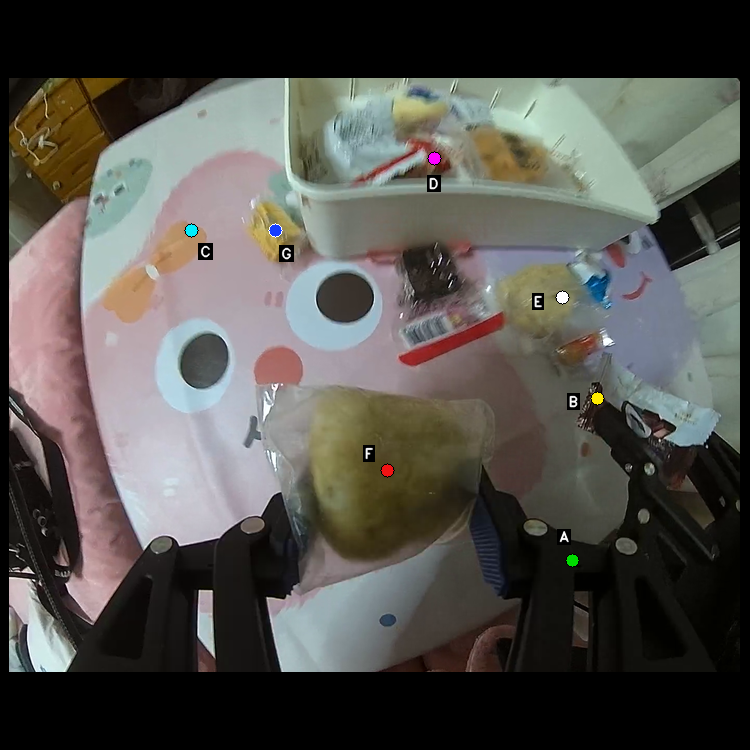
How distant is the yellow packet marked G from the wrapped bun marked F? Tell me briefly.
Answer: Best guess: 189 millimetres.
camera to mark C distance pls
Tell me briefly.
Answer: 223 millimetres, roughly.
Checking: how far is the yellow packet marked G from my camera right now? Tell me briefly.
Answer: Somewhere near 203 millimetres.
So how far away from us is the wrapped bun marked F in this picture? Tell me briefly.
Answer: Maybe 86 millimetres.
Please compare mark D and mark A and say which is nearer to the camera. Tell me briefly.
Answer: Mark A, it seems.
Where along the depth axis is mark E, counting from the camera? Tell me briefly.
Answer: About 211 millimetres from the camera.
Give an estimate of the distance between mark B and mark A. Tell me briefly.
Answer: roughly 127 millimetres
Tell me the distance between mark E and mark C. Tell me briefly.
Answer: Looks like 310 millimetres.
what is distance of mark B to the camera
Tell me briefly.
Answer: 151 millimetres or so.
